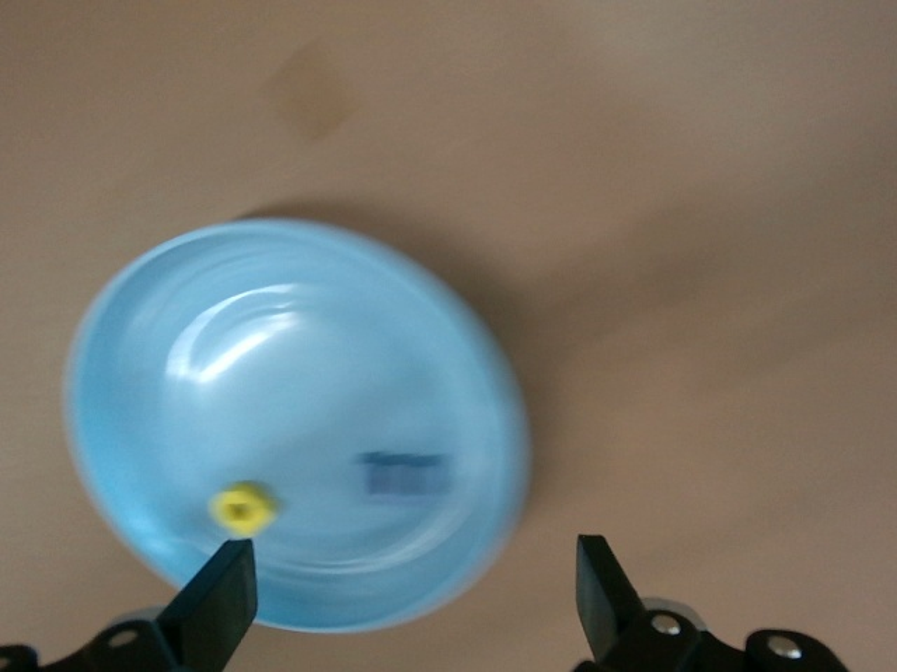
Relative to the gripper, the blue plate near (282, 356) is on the left.
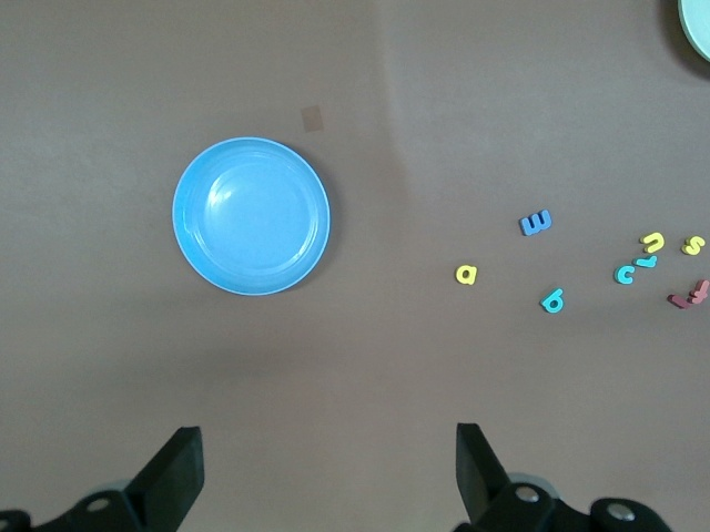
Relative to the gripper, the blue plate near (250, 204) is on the left.
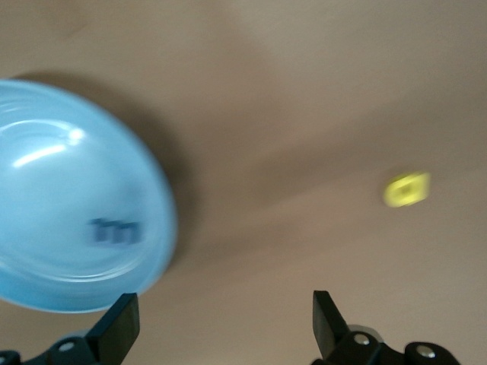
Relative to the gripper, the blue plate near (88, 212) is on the left.
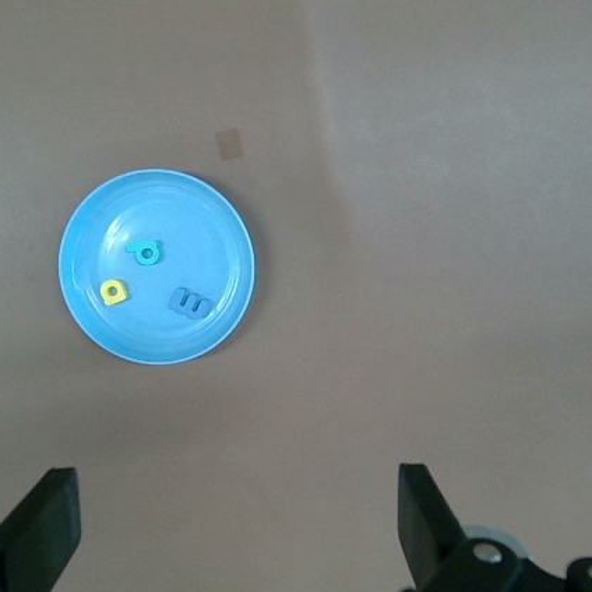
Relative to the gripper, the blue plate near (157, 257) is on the left.
